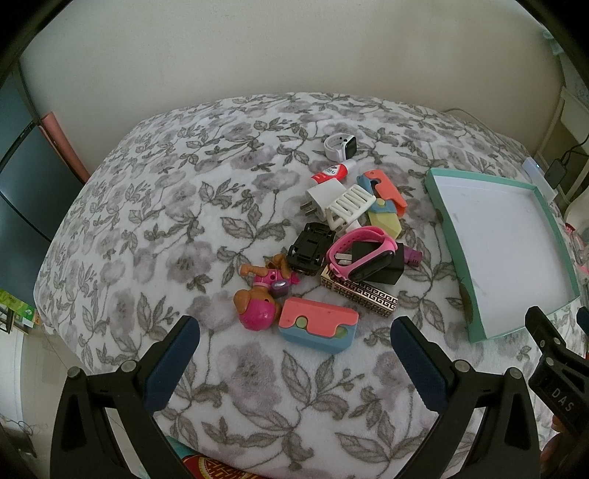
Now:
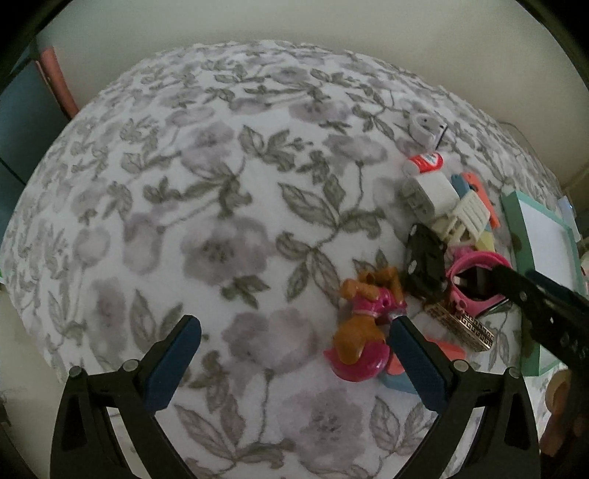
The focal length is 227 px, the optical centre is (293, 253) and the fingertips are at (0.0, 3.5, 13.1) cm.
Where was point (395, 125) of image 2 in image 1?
[313, 151]
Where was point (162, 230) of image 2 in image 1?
[155, 256]
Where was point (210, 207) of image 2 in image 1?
[181, 238]
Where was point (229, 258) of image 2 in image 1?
[191, 266]
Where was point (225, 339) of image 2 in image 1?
[188, 313]
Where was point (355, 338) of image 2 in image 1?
[243, 297]
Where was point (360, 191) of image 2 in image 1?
[273, 210]
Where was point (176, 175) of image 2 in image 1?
[162, 222]
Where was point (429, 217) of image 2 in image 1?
[323, 216]
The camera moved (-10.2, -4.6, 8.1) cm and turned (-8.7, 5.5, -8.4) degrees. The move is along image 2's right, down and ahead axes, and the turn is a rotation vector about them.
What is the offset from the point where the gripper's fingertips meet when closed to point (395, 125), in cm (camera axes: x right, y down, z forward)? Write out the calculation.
Match in image 1: (313, 151)
Lens distortion: too large to triangulate
Depth ≈ 23.1 cm
Right of the camera ≈ 12.9 cm
Down from the camera ≈ -16.1 cm
Offset = (right, down, depth) − fingertips = (12.9, -16.1, 23.1) − (0.0, 3.5, 13.1) = (12.9, -19.6, 10.0) cm
Would closing now pinch that exact spot? no
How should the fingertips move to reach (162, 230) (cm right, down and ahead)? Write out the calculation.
Match in image 1: (155, 256)
Lens distortion: too large to triangulate
Depth ≈ 17.2 cm
Right of the camera ≈ -11.3 cm
Down from the camera ≈ -2.0 cm
Offset = (right, down, depth) − fingertips = (-11.3, -2.0, 17.2) − (0.0, 3.5, 13.1) = (-11.3, -5.5, 4.1) cm
Would closing now pinch that exact spot? no
